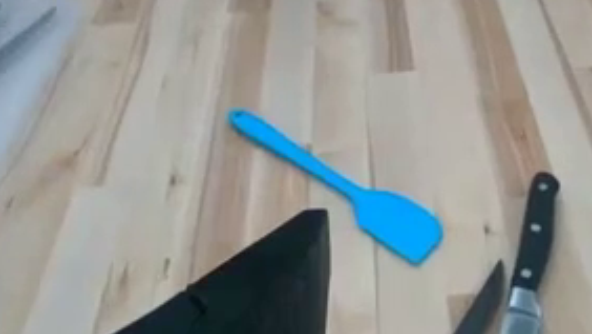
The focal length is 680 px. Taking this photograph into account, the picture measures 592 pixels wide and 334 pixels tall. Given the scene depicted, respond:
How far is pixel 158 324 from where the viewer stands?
0.072 meters

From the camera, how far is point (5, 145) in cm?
59.2

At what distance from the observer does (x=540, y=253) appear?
41.9 centimetres

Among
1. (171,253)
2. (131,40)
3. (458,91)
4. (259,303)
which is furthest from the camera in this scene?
(131,40)

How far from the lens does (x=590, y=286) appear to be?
412 mm

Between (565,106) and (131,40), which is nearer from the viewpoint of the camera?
(565,106)

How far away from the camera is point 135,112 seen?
0.601 meters

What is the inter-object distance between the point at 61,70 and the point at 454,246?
15.84 inches

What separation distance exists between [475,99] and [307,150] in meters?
0.146

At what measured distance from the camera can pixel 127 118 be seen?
59.5 centimetres

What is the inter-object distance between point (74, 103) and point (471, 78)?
341 millimetres

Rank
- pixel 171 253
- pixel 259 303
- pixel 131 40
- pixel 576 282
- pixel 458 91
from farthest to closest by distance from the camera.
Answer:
pixel 131 40 > pixel 458 91 > pixel 171 253 > pixel 576 282 > pixel 259 303

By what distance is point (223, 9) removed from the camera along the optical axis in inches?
27.45

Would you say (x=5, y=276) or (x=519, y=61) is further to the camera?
(x=519, y=61)

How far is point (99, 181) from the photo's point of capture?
21.53 inches

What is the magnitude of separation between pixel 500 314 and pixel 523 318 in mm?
16

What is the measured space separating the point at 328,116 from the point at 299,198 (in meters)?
0.089

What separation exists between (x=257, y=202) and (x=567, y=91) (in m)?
0.269

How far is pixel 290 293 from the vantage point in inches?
3.26

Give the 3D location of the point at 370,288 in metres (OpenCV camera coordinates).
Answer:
(0.049, 0.078, 0.442)

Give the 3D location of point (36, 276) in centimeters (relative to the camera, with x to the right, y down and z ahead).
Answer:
(-16.8, 7.1, 49.2)

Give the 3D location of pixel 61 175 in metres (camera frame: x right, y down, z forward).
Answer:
(-0.175, 0.005, 0.558)

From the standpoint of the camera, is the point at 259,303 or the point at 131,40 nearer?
the point at 259,303
